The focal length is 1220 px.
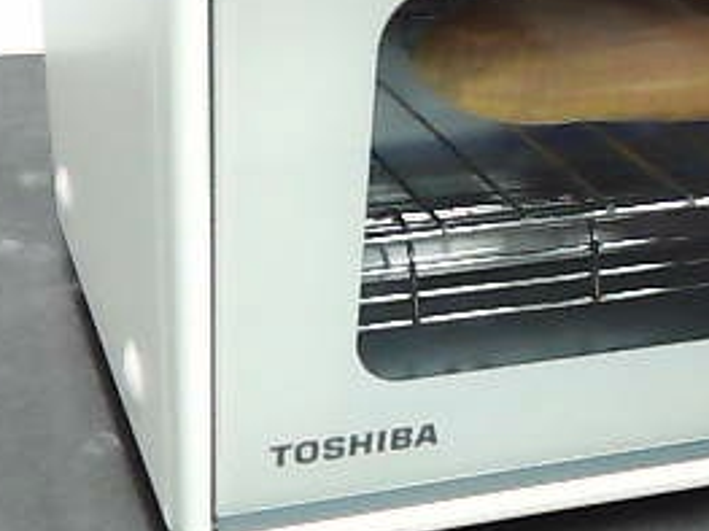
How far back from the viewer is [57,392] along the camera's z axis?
1.268ft

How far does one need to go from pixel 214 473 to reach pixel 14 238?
0.25 meters

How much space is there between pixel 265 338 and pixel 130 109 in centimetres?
6.1

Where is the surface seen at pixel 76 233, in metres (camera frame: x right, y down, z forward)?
(-0.090, -0.011, 0.393)

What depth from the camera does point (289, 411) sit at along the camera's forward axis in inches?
10.78

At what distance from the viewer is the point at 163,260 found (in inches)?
10.27

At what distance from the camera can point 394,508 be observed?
0.956 ft

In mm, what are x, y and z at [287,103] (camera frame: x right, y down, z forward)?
(-13, -32, 244)

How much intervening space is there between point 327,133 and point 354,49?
0.02 meters

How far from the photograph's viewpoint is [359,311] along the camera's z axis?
27.5cm

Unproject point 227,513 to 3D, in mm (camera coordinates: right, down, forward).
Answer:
(-29, 58, 280)

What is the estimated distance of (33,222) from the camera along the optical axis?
1.657 ft

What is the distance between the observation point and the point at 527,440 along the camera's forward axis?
29.9 centimetres

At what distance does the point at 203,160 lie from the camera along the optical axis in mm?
243

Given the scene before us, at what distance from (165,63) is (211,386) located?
0.07 metres

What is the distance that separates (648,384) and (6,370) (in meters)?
0.21

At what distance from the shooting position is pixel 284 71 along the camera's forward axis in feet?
0.79
